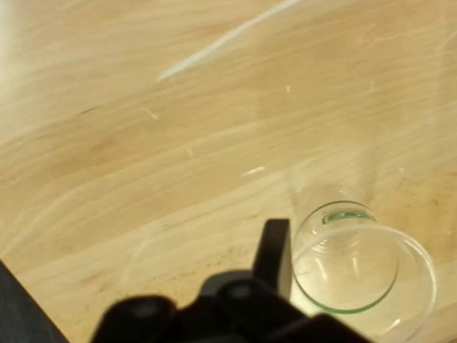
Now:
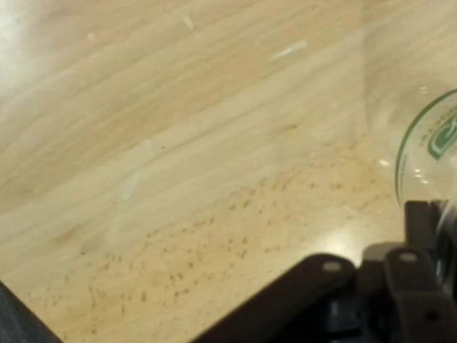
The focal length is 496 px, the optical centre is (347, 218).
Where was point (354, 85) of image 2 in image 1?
[295, 194]
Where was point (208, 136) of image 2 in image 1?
[197, 220]
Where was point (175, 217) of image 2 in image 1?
[170, 270]
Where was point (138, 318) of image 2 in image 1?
hidden
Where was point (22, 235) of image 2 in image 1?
[61, 277]
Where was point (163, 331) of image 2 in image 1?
out of view
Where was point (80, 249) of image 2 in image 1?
[101, 288]
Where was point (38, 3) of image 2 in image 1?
[94, 135]
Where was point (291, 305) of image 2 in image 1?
on the gripper
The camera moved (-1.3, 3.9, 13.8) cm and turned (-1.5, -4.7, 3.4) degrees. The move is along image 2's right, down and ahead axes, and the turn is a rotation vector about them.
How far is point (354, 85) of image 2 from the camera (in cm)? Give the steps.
Same point in image 1: (295, 194)
Lens distortion: small
Corrected for the turn = (295, 194) rotated by (1.5, 4.7, -3.4) degrees = (334, 183)
Disparity in y = 183 - 85 = 98 px
Pixels from centre = 183 - 218 = -35 px
Depth = (focal length · move down - pixels from centre · move ahead) / disparity = (496 · 3.9 - (-35) · 13.8) / 98 = (1934.4 - (-483)) / 98 = 2417.4 / 98 = 24.7 cm
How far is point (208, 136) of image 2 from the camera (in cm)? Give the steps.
Same point in image 1: (197, 220)
Lens distortion: small
Corrected for the turn = (197, 220) rotated by (1.5, 4.7, -3.4) degrees = (240, 215)
Disparity in y = 215 - 136 = 79 px
Pixels from centre = 215 - 218 = -3 px
Depth = (focal length · move down - pixels from centre · move ahead) / disparity = (496 · 3.9 - (-3) · 13.8) / 79 = (1934.4 - (-41.4)) / 79 = 1975.8 / 79 = 25.0 cm
